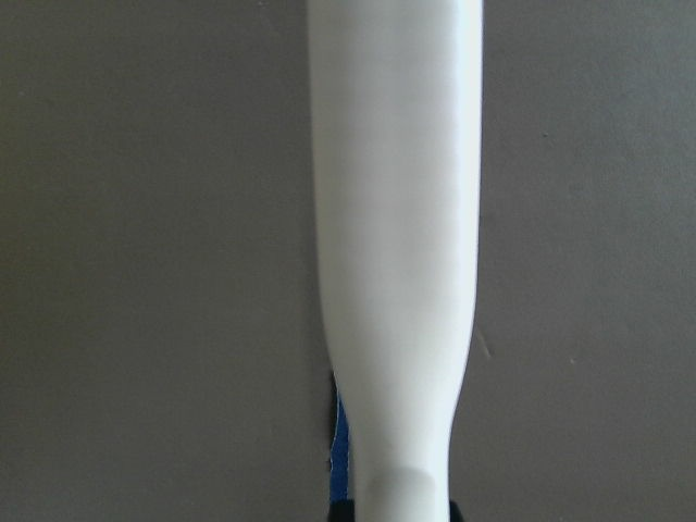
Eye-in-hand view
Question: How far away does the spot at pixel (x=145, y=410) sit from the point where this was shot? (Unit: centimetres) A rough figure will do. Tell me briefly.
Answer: Along the camera's viewing axis, the spot at pixel (x=145, y=410) is 29 cm out.

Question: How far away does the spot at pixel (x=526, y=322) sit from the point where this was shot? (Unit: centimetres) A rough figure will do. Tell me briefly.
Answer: Along the camera's viewing axis, the spot at pixel (x=526, y=322) is 27 cm out.

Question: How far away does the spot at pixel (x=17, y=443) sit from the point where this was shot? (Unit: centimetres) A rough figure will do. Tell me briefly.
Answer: Along the camera's viewing axis, the spot at pixel (x=17, y=443) is 30 cm out.

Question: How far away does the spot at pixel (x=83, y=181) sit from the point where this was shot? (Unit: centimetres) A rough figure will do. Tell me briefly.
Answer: Along the camera's viewing axis, the spot at pixel (x=83, y=181) is 28 cm out.

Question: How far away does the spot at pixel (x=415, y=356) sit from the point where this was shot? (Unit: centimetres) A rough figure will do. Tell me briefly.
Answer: Along the camera's viewing axis, the spot at pixel (x=415, y=356) is 11 cm out.

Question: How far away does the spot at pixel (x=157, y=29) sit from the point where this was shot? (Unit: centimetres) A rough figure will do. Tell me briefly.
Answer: Along the camera's viewing axis, the spot at pixel (x=157, y=29) is 26 cm out.

